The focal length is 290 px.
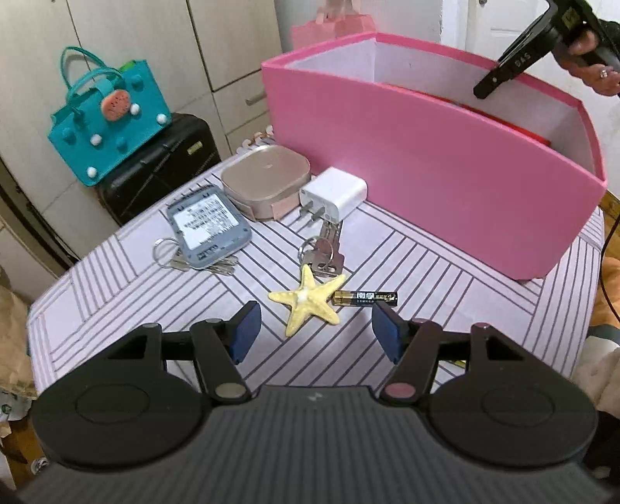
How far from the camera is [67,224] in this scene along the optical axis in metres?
0.697

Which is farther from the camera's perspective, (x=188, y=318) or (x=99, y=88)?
(x=99, y=88)

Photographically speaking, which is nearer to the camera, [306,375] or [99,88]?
[306,375]

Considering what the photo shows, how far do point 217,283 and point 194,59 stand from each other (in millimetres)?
912

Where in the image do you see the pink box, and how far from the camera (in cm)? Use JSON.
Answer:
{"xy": [426, 171], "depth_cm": 19.8}

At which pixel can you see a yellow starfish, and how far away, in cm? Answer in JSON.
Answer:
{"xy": [308, 301], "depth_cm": 19.6}

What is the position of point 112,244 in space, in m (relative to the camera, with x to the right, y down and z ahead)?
(-0.218, 0.004, 0.263)

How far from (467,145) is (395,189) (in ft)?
0.268

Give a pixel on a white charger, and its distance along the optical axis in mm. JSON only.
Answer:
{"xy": [334, 194], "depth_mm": 240}

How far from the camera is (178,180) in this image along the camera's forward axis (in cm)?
74.9

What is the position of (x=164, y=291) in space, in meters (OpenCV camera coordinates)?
(-0.125, 0.043, 0.221)

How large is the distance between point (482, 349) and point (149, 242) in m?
0.285

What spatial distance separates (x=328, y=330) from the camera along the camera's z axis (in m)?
0.191

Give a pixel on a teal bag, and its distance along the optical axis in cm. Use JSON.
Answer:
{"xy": [109, 120], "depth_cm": 54.0}

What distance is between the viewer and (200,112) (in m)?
0.926

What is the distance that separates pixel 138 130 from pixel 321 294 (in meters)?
0.714

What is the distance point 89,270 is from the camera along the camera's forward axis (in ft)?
0.791

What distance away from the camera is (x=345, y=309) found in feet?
0.657

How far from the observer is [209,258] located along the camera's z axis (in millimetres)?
221

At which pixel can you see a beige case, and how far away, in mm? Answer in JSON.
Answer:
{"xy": [266, 178], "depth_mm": 257}

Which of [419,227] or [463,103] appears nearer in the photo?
[419,227]

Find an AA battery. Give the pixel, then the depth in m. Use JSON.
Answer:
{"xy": [366, 297], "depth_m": 0.196}

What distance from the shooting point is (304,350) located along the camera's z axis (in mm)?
183
